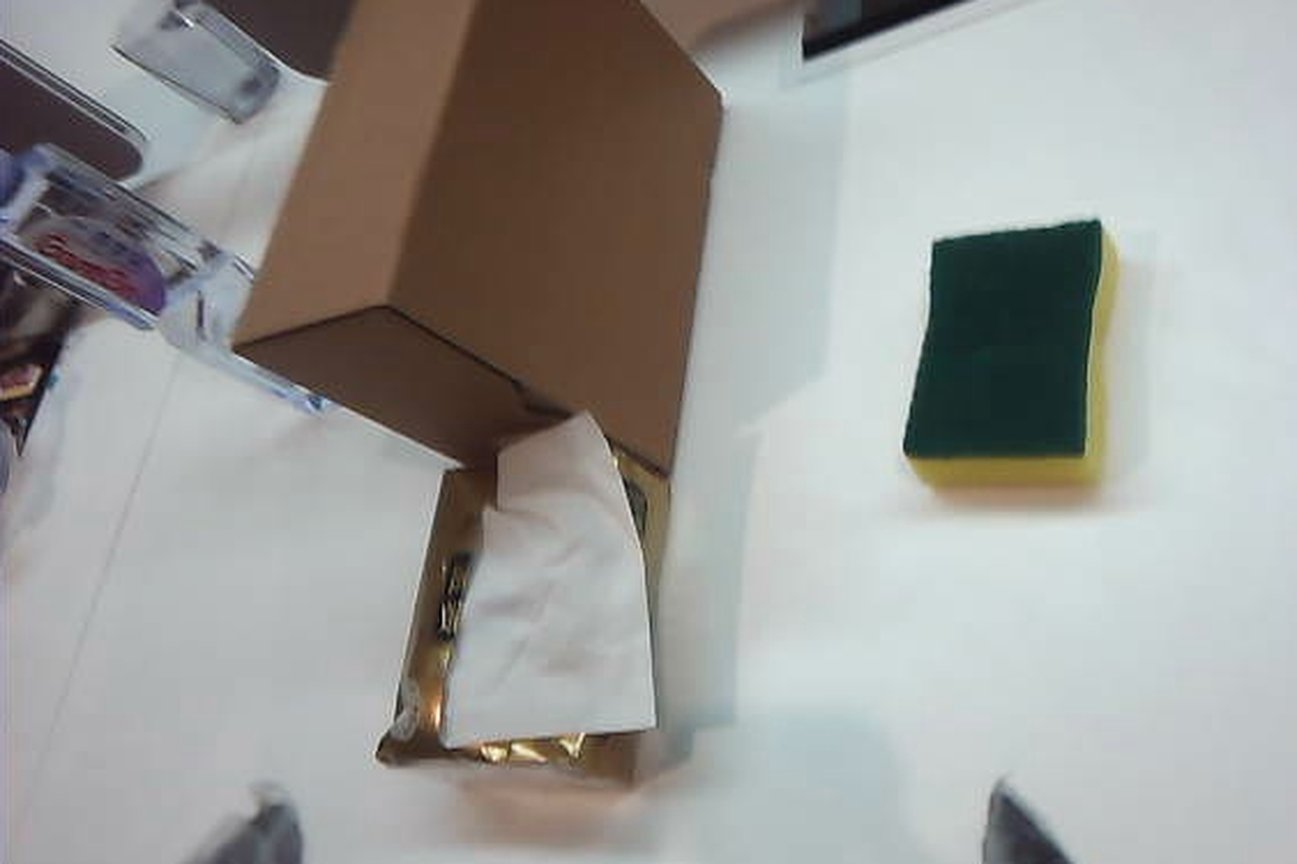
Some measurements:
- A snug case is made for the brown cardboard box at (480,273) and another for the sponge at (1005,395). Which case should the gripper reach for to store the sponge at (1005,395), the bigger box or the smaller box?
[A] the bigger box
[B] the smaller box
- [B] the smaller box
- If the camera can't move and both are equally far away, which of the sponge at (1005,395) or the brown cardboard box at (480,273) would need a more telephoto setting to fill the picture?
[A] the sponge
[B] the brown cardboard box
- [A] the sponge
